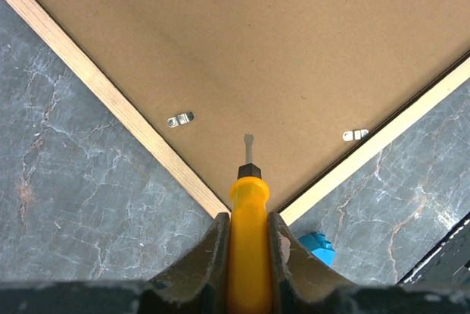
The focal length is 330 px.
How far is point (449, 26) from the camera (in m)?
0.27
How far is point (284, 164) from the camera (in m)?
0.29
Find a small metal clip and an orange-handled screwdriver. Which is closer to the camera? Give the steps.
Small metal clip: at (183, 118), depth ~ 26.5 cm
Orange-handled screwdriver: at (250, 295), depth ~ 9.7 cm
Depths: 9.7 < 26.5
Closer to the camera: orange-handled screwdriver
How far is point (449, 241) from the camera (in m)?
0.34
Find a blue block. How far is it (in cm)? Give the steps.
Location: (314, 241)
Opposite edges: (307, 234), (334, 257)
Size in pixels = sqrt((334 - 307)**2 + (257 - 234)**2) = 35 px
True size ~ 3.3 cm
Depth = focal length * true size / size in pixels = 330 * 3.3 / 35 = 31.1 cm
